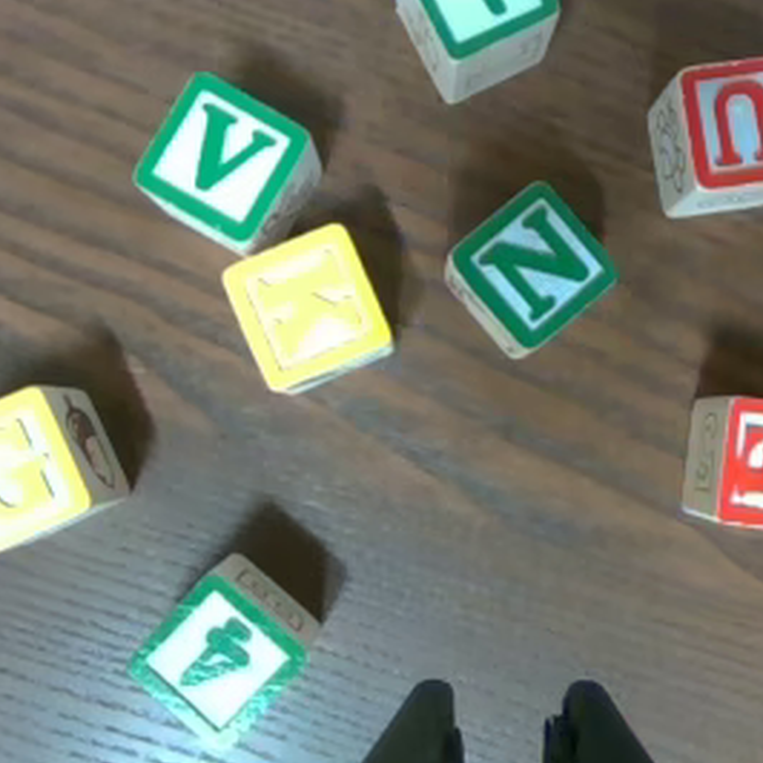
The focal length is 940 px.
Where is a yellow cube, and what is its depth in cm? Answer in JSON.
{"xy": [299, 288], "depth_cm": 20.9}
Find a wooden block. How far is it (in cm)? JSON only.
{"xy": [727, 119], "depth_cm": 22.1}
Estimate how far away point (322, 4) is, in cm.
24.2
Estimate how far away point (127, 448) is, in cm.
23.5
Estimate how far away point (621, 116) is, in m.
0.249
